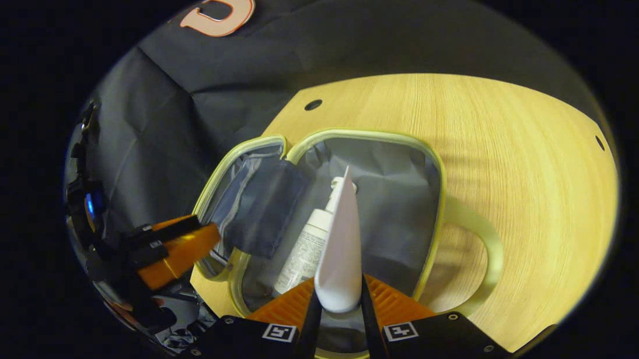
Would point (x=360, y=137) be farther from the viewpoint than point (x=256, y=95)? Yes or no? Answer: No
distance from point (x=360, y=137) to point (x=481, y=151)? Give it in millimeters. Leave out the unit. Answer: 188
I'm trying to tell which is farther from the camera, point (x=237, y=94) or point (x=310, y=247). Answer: point (x=237, y=94)
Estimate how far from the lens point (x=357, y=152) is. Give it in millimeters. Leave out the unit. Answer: 259
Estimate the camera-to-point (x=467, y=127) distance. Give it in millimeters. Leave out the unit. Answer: 227
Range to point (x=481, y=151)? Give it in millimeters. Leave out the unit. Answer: 198
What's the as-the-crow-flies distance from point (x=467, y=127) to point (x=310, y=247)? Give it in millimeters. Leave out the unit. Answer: 315
